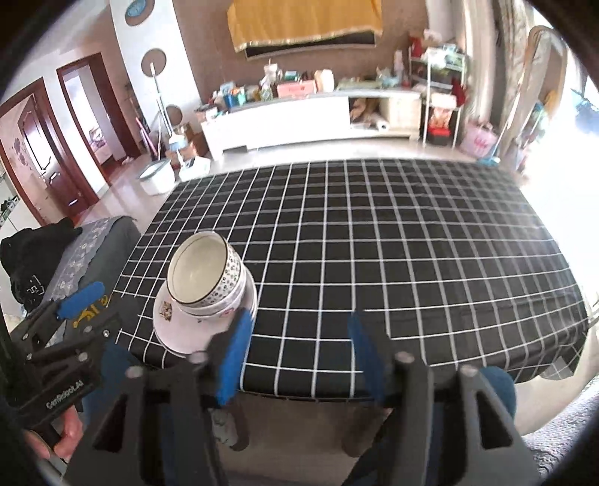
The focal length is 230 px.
Would you say the spot at (x=214, y=153) is behind the bowls at (x=204, y=274), depth-wise, from the camera's view? Reply YES or NO. YES
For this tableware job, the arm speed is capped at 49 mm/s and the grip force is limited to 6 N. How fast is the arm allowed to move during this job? The arm may move at up to 49 mm/s.
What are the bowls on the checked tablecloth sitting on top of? The bowls are sitting on a pale plate.
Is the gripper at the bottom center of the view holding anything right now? No, there is nothing between its two blue-tipped fingers.
How far from the camera would you say the spot at (x=333, y=301) is? In meters, please. Answer in a sentence. The spot at (x=333, y=301) sits 0.33m from the camera.
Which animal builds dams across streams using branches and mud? Beavers build dams from branches and mud.
the spot at (x=149, y=191) or the spot at (x=246, y=403) nearer to camera
Answer in a sentence. Looking at the spot at (x=149, y=191) and the spot at (x=246, y=403), the camera sits closer to the spot at (x=246, y=403).
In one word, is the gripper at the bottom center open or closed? Open
